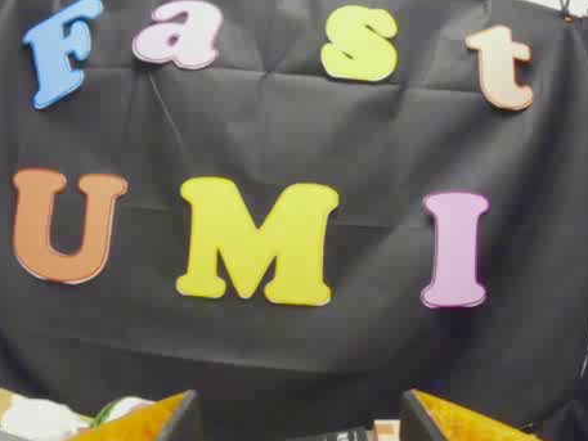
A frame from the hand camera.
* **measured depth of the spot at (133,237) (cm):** 95.1
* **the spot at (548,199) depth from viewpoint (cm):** 90.2
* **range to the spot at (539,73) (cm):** 94.4
